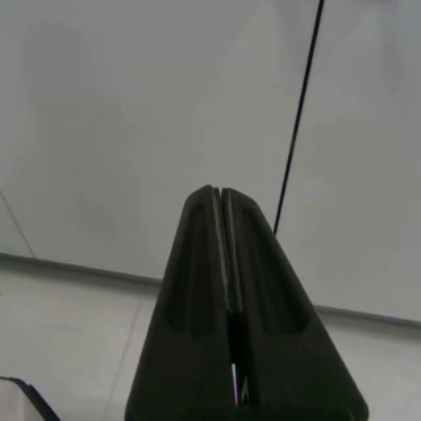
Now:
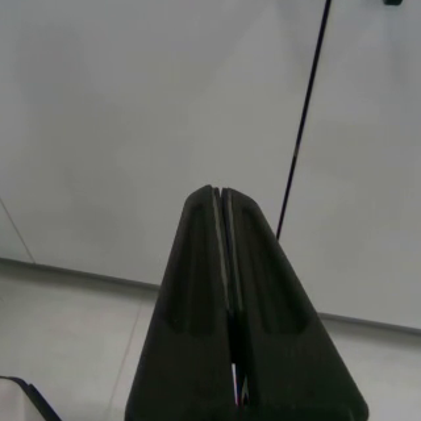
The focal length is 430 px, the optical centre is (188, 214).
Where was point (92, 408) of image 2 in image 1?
[92, 405]
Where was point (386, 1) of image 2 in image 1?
out of view
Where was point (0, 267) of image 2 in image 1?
[0, 264]
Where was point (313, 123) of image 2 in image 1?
[309, 116]
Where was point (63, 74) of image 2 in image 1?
[64, 69]
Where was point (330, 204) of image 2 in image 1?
[327, 198]
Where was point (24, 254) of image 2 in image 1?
[24, 250]
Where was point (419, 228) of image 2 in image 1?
[413, 221]
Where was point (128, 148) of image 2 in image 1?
[127, 142]
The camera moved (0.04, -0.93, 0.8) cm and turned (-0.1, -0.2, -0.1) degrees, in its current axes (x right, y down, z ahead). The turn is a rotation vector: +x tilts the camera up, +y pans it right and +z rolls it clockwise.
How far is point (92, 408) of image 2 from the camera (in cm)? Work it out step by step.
In image 1: (92, 405)
Lens distortion: small
Corrected for the turn = (92, 405) rotated by (0.1, 0.2, 0.1) degrees = (93, 404)
Shift in y = 404 − 408 = -4 px, too small to triangulate
Depth ≈ 69.0 cm
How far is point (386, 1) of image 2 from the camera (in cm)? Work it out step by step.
In image 1: out of view, so can't triangulate
Depth ≈ 33.2 cm
